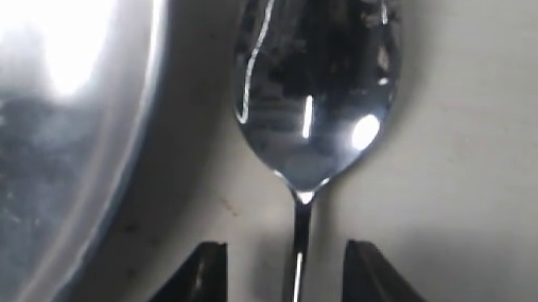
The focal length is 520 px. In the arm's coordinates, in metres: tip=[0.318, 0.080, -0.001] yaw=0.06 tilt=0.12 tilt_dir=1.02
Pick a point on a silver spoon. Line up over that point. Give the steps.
Silver spoon: pixel (316, 66)
Spot straight below the gripper: (283, 250)
Error right in the image ≈ 0.005 m
Error up in the image ≈ 0.049 m
Image right, in the arm's axes = (cos(yaw), sin(yaw)) = (cos(0.06), sin(0.06)) = (0.998, 0.060)
Image up, in the arm's axes = (-sin(yaw), cos(yaw)) = (-0.060, 0.998)
Move = error right × image right + error up × image up = 0.005 × (0.998, 0.060) + 0.049 × (-0.060, 0.998) = (0.002, 0.049) m
Goal = tip + move = (0.318, 0.080) + (0.002, 0.049) = (0.320, 0.129) m
Length of the move = √(0.002² + 0.049²) = 0.049 m
Lined up before the move (within 0.02 m)? 0.049 ≥ 0.02, so no
